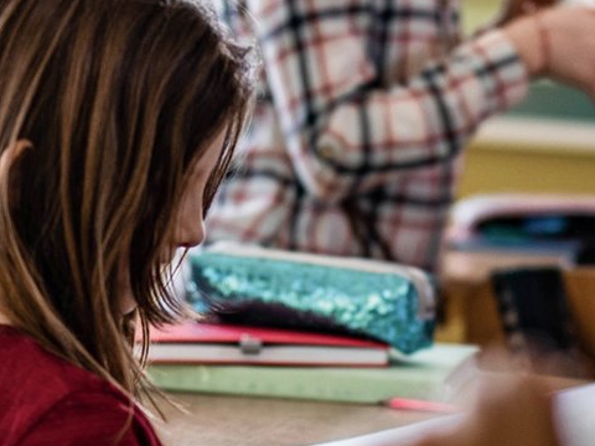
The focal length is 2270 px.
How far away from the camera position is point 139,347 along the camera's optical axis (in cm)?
197

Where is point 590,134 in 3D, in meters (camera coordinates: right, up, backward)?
(0.52, 0.16, -3.97)

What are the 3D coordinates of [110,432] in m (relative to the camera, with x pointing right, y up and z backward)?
(-0.12, -0.14, -1.50)

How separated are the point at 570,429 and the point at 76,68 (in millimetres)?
572

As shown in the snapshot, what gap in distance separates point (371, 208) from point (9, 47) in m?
1.08

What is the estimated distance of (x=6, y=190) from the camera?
1.53 m

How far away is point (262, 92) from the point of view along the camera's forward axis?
8.37 feet

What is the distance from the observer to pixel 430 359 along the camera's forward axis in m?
2.18

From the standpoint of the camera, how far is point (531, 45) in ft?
8.41

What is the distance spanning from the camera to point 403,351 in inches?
84.9

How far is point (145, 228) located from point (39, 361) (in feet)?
0.37

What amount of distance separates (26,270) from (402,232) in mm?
1116

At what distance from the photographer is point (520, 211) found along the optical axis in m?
3.26

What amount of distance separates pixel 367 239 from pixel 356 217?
0.03 m

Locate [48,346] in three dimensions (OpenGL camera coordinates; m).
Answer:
(-0.16, -0.08, -1.53)

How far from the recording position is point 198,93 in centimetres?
156

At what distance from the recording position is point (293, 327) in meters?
2.15
